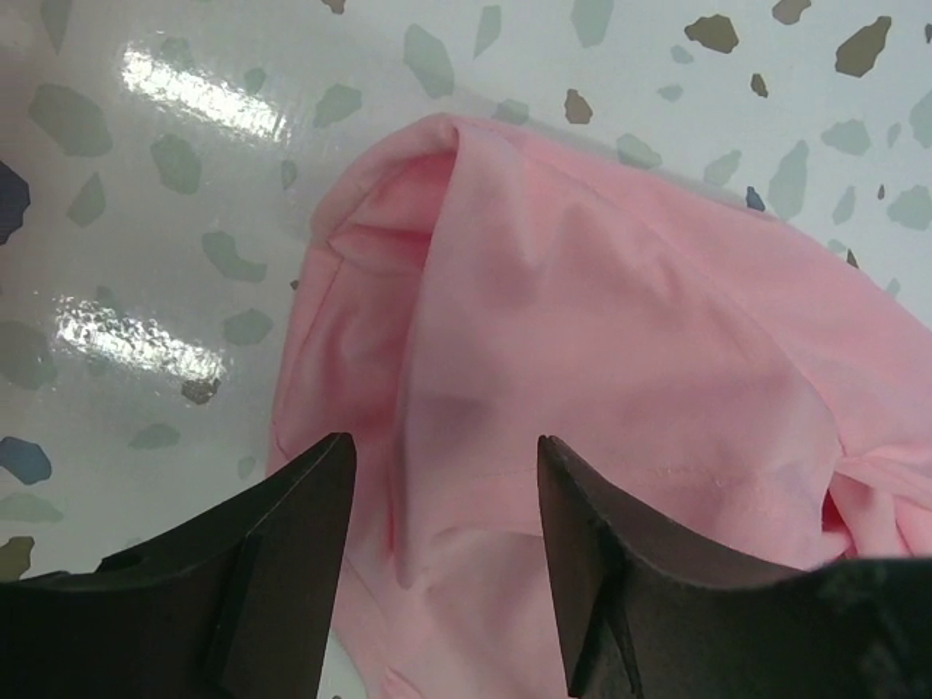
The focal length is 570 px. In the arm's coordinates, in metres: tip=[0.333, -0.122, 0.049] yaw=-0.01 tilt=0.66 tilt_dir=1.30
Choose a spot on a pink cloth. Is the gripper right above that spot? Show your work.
Pink cloth: at (510, 287)
Going straight down, the gripper lands at: (432, 422)
Gap right in the image ≈ 0.022 m
Gap up in the image ≈ 0.040 m
Image right, in the arm's axes = (cos(yaw), sin(yaw)) = (cos(-0.01), sin(-0.01)) = (1.000, -0.010)
Image up, in the arm's axes = (-sin(yaw), cos(yaw)) = (0.010, 1.000)
Move = gap right * image right + gap up * image up = 0.022 * (1.000, -0.010) + 0.040 * (0.010, 1.000) = (0.022, 0.040) m
Goal = tip + move = (0.333, -0.122) + (0.022, 0.040) = (0.355, -0.082) m
Distance to move = sqrt(0.022^2 + 0.040^2) = 0.046 m
Lined up (within 0.02 m)? 0.046 >= 0.02, so no
